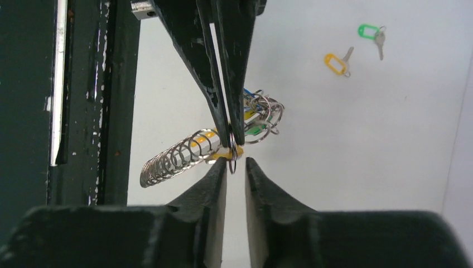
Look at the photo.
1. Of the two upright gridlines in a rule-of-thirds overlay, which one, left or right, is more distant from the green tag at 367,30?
left
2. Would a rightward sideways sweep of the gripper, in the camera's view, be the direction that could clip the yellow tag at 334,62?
yes
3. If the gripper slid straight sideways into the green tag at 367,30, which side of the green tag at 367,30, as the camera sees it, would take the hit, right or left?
left
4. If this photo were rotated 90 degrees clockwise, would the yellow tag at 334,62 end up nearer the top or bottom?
bottom
